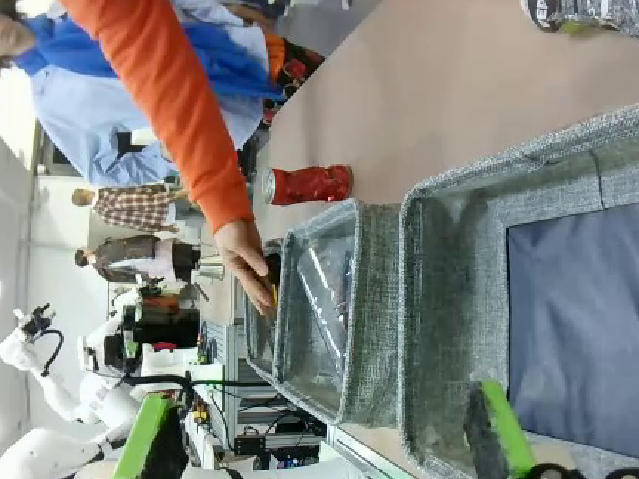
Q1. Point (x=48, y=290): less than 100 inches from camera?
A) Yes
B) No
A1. B

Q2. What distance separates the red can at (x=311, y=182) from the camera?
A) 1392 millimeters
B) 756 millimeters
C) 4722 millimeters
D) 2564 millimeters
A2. B

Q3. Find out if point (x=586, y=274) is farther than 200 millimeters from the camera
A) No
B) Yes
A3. B

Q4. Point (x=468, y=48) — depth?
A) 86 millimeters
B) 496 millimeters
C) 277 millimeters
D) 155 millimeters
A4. B

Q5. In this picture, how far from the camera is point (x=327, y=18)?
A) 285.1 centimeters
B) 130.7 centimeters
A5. A

